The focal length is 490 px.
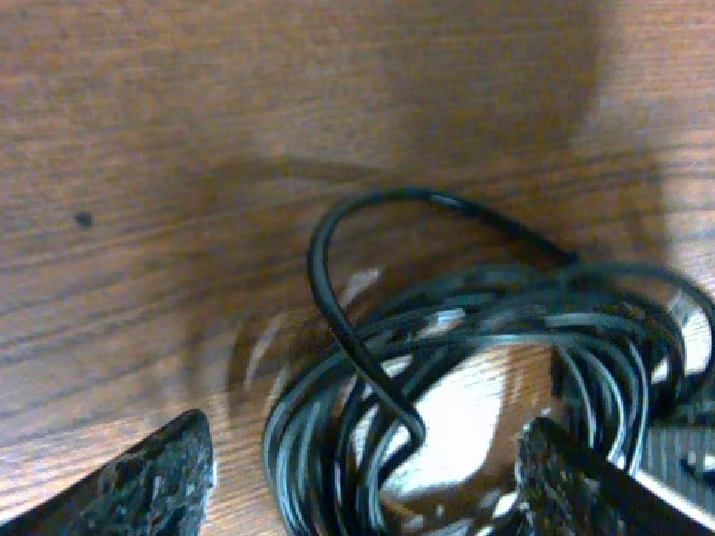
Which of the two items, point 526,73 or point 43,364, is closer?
point 43,364

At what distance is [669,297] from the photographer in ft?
0.54

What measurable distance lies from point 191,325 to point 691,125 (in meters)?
0.17

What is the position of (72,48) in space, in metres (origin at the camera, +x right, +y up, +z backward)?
(-0.053, 0.041, -0.091)

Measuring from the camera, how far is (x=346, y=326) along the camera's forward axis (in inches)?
4.50

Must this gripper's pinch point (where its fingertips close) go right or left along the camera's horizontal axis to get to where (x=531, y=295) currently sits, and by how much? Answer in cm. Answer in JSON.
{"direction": "right", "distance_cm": 4.3}

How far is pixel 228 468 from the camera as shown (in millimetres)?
114

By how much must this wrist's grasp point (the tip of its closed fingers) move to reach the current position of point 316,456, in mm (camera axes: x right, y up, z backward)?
(-13, -12, -24)

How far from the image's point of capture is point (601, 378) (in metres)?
0.14

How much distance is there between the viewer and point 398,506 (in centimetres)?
13.4

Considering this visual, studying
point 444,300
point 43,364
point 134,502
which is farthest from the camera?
point 444,300

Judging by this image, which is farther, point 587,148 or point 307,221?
point 587,148

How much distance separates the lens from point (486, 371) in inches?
5.44

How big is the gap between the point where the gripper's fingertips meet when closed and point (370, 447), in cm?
3.1

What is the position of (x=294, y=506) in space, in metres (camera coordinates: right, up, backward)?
(-0.015, -0.058, -0.117)

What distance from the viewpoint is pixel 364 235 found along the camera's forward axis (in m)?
0.12

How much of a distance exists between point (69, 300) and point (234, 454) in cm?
5.0

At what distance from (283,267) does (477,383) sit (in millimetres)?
66

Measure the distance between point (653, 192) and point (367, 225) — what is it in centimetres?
10.2

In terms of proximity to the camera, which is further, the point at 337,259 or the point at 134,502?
the point at 337,259

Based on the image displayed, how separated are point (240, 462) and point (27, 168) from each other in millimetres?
76

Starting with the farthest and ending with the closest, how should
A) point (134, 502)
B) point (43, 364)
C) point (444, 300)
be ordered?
1. point (444, 300)
2. point (43, 364)
3. point (134, 502)

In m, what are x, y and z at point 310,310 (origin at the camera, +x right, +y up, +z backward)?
(-0.011, -0.010, -0.116)

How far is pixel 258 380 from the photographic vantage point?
0.11 m

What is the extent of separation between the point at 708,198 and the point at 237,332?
0.17 meters

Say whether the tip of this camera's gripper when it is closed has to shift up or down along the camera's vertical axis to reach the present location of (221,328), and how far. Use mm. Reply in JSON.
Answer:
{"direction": "up", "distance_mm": 21}

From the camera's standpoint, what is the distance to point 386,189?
0.12 metres
